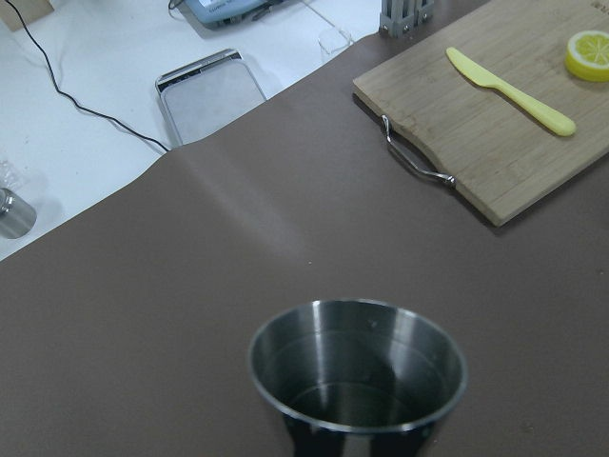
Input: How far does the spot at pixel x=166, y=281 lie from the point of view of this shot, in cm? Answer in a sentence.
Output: The estimated depth of the spot at pixel x=166, y=281 from the camera is 44.6cm.
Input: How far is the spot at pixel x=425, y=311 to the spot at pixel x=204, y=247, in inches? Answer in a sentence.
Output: From the spot at pixel x=425, y=311 to the spot at pixel x=204, y=247 it is 9.0in.
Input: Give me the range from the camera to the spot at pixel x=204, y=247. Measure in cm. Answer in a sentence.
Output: The camera sees the spot at pixel x=204, y=247 at a depth of 46.0cm.
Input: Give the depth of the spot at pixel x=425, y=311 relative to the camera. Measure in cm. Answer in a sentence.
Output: Relative to the camera, the spot at pixel x=425, y=311 sits at a depth of 40.0cm.
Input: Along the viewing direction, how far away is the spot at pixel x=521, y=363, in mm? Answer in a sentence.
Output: Along the camera's viewing axis, the spot at pixel x=521, y=363 is 370mm out.
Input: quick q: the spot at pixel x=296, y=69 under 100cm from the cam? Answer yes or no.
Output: yes
